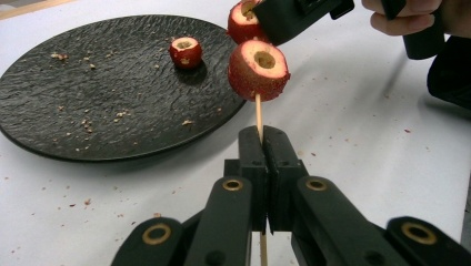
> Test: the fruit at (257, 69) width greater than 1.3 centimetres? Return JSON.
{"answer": true}
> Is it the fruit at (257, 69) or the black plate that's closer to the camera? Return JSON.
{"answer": "fruit"}
